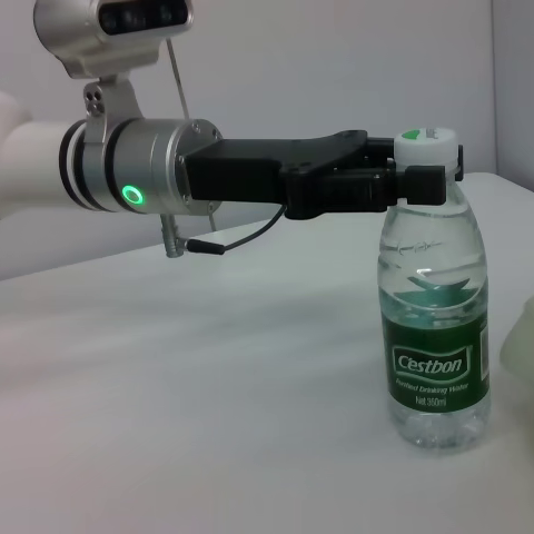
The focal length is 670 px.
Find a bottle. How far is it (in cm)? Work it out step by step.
Pixel: (431, 260)
Edge pixels: (423, 129), (443, 448)
Size in the image = sqrt((443 - 423)**2 + (448 - 129)**2) = 320 px
Real size ~ 17.8 cm
Distance = focal length * real size / size in the image = 670 * 17.8 / 320 = 37.3 cm
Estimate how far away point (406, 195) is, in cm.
33.0
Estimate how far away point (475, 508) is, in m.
0.346
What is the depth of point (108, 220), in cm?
74.5
